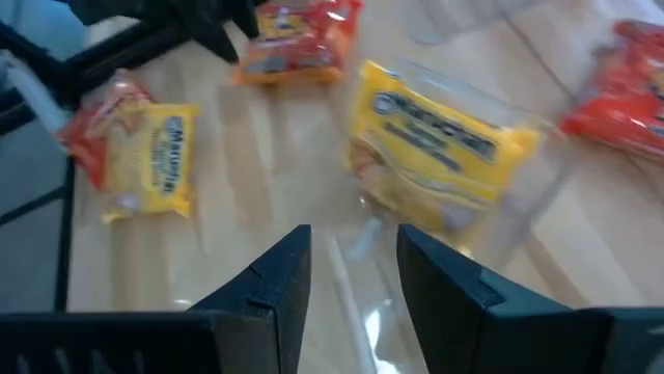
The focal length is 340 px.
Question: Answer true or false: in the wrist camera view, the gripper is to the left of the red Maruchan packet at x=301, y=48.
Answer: false

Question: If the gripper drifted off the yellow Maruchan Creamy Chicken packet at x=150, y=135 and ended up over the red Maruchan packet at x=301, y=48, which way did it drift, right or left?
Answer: right

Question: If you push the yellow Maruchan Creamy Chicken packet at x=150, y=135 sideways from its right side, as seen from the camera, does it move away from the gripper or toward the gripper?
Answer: away from the gripper

